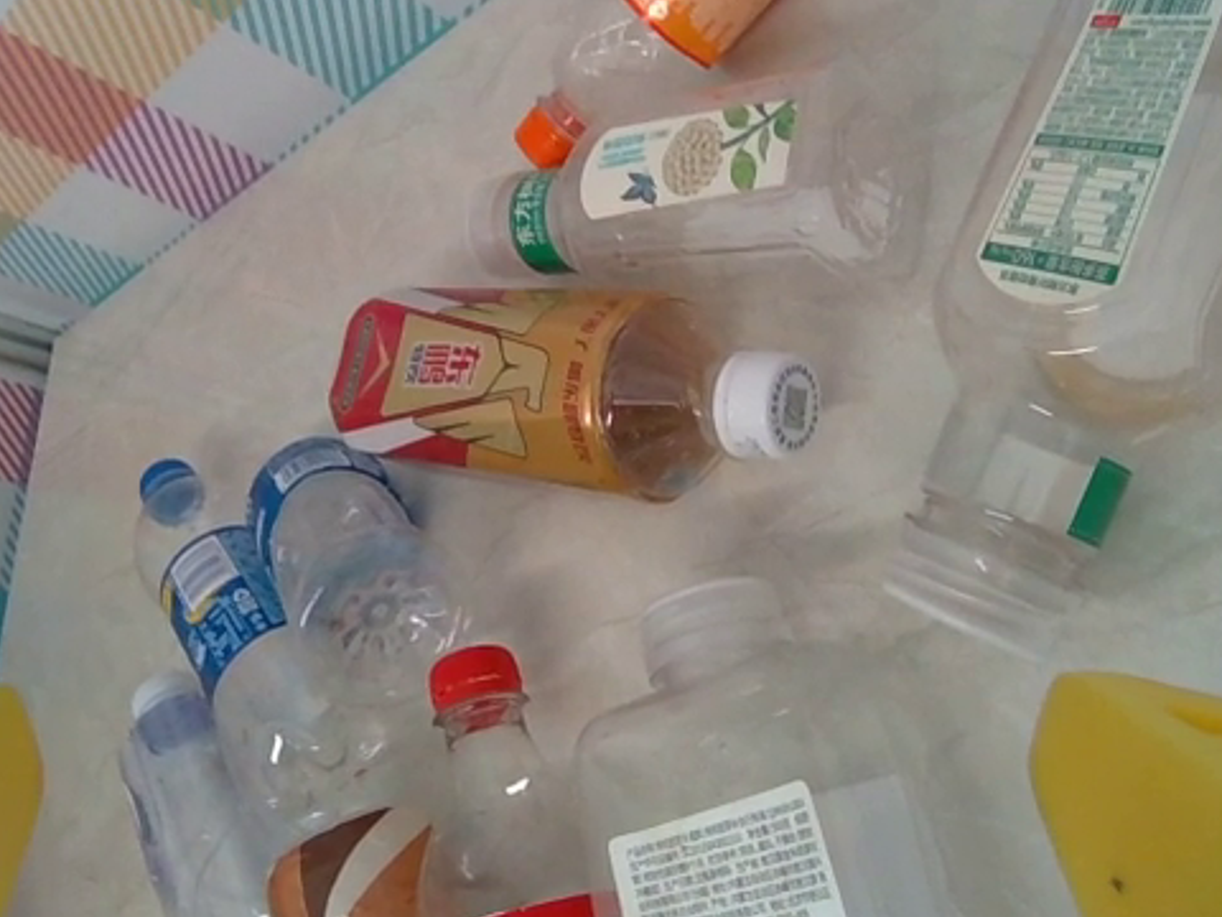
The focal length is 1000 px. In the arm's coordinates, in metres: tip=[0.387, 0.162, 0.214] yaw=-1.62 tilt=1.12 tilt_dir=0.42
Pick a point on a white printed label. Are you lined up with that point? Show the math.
White printed label: at (721, 885)
Spot straight below the gripper: (1139, 803)
Error right in the picture ≈ -0.080 m
Error up in the picture ≈ -0.016 m
Picture right, in the arm's axes = (cos(yaw), sin(yaw)) = (cos(-1.62), sin(-1.62)) = (-0.049, -0.999)
Picture up, in the arm's axes = (-sin(yaw), cos(yaw)) = (0.999, -0.049)
Move = error right · picture right + error up · picture up = -0.080 · (-0.049, -0.999) + (-0.016) · (0.999, -0.049) = (-0.012, 0.081) m
Target = tip + move = (0.387, 0.162) + (-0.012, 0.081) = (0.375, 0.243) m
Distance to move = √((-0.012)² + 0.081²) = 0.082 m
Lined up (within 0.02 m)? 0.082 ≥ 0.02, so no
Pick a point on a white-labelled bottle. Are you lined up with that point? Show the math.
White-labelled bottle: at (757, 829)
Spot straight below the gripper: (1139, 803)
Error right in the picture ≈ -0.068 m
Error up in the picture ≈ -0.004 m
Picture right, in the arm's axes = (cos(yaw), sin(yaw)) = (cos(-1.62), sin(-1.62)) = (-0.049, -0.999)
Picture up, in the arm's axes = (-sin(yaw), cos(yaw)) = (0.999, -0.049)
Move = error right · picture right + error up · picture up = -0.068 · (-0.049, -0.999) + (-0.004) · (0.999, -0.049) = (-0.001, 0.068) m
Target = tip + move = (0.387, 0.162) + (-0.001, 0.068) = (0.386, 0.230) m
Distance to move = √((-0.001)² + 0.068²) = 0.068 m
Lined up (within 0.02 m)? 0.068 ≥ 0.02, so no
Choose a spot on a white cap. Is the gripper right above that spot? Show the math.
White cap: at (767, 396)
Spot straight below the gripper: (1139, 803)
Error right in the picture ≈ -0.052 m
Error up in the picture ≈ 0.102 m
Picture right, in the arm's axes = (cos(yaw), sin(yaw)) = (cos(-1.62), sin(-1.62)) = (-0.049, -0.999)
Picture up, in the arm's axes = (-sin(yaw), cos(yaw)) = (0.999, -0.049)
Move = error right · picture right + error up · picture up = -0.052 · (-0.049, -0.999) + 0.102 · (0.999, -0.049) = (0.104, 0.047) m
Target = tip + move = (0.387, 0.162) + (0.104, 0.047) = (0.491, 0.209) m
Distance to move = √(0.104² + 0.047²) = 0.114 m
Lined up (within 0.02 m)? 0.114 ≥ 0.02, so no
